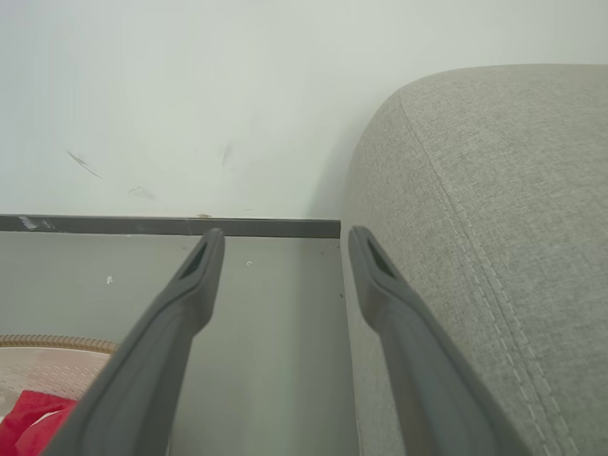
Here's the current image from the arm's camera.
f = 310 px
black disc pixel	Not in this picture.
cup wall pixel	Not in the image.
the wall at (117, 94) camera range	393 mm.
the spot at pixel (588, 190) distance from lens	150 mm.
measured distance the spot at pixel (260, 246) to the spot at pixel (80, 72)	379 mm.
